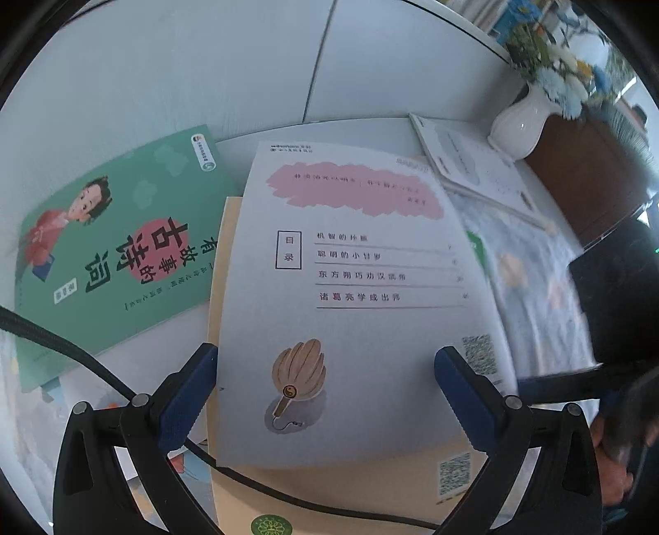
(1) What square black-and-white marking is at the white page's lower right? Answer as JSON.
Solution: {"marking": "QR code"}
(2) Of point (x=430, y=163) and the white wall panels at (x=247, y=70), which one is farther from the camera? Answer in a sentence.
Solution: It's point (x=430, y=163).
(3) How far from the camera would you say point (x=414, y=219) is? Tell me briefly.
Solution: Looks like 18.3 centimeters.
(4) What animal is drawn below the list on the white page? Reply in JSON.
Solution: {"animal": null, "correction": "The drawing below the list is a feather fan, not an animal"}
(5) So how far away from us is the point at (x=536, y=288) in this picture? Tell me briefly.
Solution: Depth: 22.1 centimeters.
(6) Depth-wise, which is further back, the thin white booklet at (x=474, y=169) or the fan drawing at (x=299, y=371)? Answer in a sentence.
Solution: That's the thin white booklet.
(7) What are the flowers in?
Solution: A white vase
